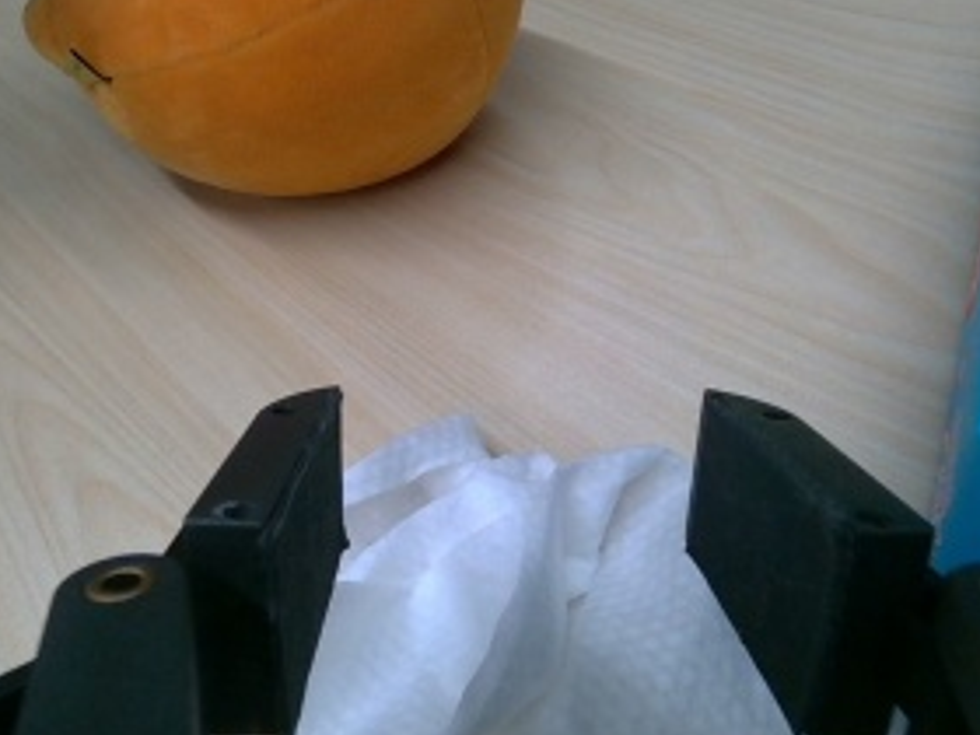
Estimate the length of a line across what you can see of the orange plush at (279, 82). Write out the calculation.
True span ≈ 11.8 cm
Endpoints: (78, 82), (495, 82)
Apparent span = 495 - 78 = 417 px
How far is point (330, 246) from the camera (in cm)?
23.7
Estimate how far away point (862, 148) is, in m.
0.217
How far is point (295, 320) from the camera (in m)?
0.220
